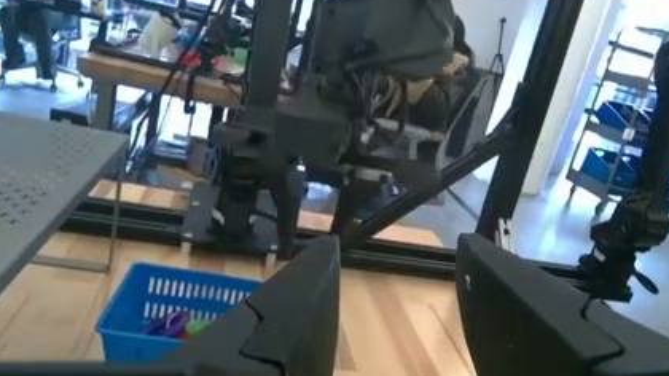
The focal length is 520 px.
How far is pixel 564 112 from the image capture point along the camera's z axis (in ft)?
13.522

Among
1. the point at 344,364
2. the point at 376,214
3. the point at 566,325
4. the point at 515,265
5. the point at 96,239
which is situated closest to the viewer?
the point at 566,325

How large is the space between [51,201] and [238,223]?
1.067ft

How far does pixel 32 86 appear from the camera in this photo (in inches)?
142.49

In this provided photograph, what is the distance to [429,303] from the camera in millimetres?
674

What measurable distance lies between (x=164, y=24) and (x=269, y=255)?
5.362 ft

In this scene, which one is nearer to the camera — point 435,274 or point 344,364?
point 344,364

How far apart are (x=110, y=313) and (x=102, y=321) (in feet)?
0.069

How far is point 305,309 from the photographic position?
0.237 ft

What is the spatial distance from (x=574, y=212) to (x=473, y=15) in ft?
5.995

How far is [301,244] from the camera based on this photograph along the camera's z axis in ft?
2.293

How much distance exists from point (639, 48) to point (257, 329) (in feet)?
16.573

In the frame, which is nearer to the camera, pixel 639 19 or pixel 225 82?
pixel 225 82

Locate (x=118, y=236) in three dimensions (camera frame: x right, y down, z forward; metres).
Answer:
(-0.267, 0.060, 0.653)

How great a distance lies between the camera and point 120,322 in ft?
1.464

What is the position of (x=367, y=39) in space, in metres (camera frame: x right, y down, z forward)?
(0.022, -0.100, 0.343)

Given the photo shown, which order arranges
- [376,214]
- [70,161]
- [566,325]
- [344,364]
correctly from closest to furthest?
[566,325]
[70,161]
[344,364]
[376,214]

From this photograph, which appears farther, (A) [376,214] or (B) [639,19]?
(B) [639,19]

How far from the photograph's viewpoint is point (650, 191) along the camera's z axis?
756mm

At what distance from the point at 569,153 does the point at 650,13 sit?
1.383 metres

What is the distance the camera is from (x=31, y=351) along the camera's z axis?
17.25 inches

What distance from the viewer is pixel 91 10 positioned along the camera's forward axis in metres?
3.486

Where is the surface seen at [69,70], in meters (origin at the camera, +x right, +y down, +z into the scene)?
(-1.832, -0.812, 3.598)
